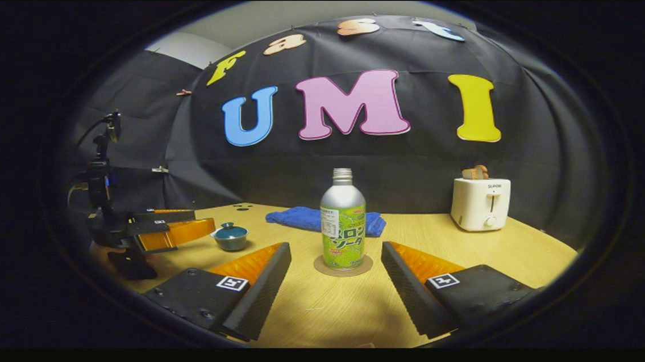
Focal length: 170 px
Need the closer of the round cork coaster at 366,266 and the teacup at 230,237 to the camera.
The round cork coaster.

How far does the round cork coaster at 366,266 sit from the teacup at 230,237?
26.5 cm.

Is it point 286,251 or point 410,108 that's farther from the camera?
Point 410,108.

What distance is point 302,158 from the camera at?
61.1 cm.

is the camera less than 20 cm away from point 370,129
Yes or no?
No.

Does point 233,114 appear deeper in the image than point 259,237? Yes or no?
Yes.

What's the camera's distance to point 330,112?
53.9 cm.

